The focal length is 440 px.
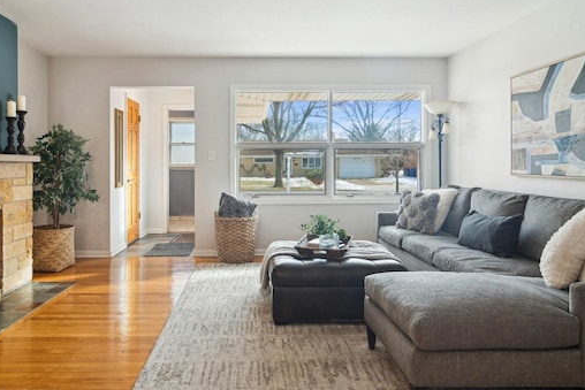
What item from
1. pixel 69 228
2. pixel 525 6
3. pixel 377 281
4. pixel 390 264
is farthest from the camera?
pixel 69 228

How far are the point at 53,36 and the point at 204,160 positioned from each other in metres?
2.06

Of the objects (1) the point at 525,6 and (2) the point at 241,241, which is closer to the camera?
(1) the point at 525,6

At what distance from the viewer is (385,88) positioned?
5.44 metres

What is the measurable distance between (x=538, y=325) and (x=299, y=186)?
375cm

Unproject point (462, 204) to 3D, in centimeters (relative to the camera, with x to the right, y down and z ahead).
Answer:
(160, 8, 430)

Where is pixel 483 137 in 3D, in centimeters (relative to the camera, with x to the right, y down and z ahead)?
(198, -61, 472)

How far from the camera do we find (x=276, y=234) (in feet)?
17.8

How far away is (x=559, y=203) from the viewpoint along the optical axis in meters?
3.16

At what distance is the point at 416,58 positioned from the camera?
5417 millimetres

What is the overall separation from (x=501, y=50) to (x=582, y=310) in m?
3.08

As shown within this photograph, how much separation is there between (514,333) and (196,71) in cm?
438

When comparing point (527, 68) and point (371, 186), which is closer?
point (527, 68)

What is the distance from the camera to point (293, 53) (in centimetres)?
508

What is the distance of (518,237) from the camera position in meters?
3.32

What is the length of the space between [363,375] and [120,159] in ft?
14.4

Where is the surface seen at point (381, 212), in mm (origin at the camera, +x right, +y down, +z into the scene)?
(1028, 195, 5223)

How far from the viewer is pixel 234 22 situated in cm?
391

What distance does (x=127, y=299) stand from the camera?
11.7 feet

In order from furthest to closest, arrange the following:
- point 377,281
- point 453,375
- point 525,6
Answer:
point 525,6, point 377,281, point 453,375

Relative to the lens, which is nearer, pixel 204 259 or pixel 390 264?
pixel 390 264

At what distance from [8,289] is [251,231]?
2404 millimetres

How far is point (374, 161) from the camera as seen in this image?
5.55 metres
